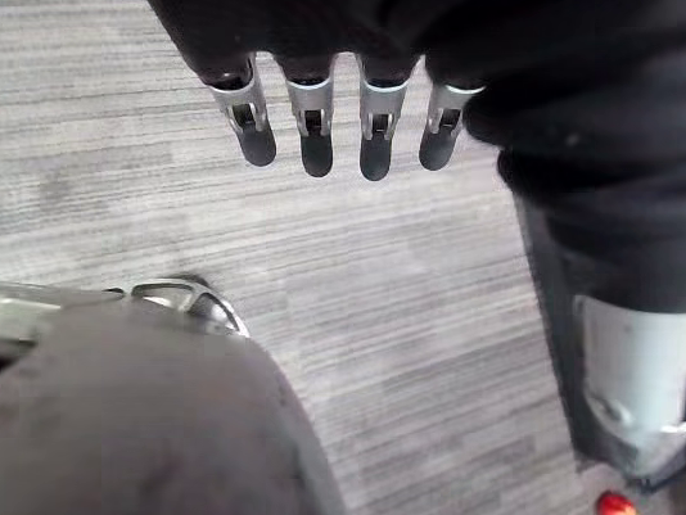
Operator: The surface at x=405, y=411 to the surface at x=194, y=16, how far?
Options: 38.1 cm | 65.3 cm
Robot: 65.3 cm
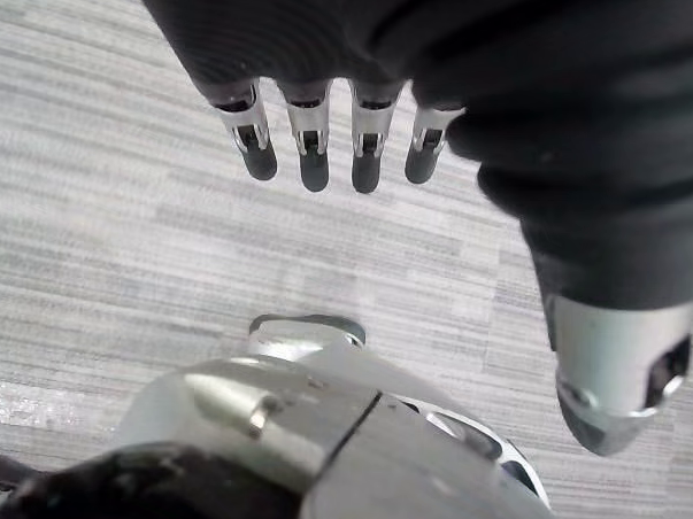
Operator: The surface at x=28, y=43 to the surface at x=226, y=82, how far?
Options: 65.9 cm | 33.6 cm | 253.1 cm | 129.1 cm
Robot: 65.9 cm
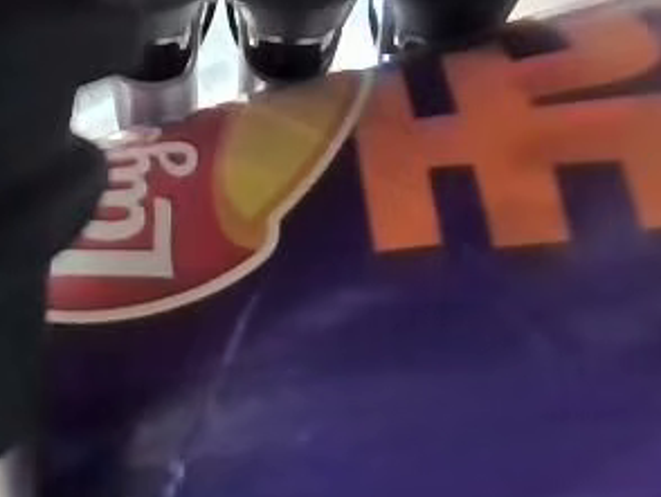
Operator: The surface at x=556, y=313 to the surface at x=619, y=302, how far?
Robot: 0.6 cm
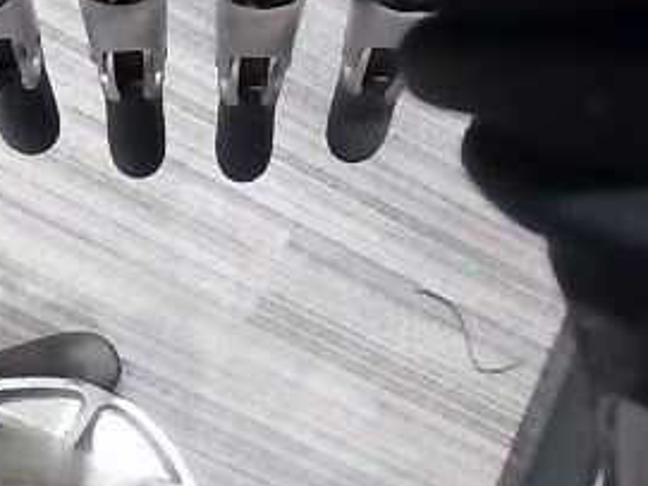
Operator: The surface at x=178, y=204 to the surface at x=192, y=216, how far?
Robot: 1.5 cm
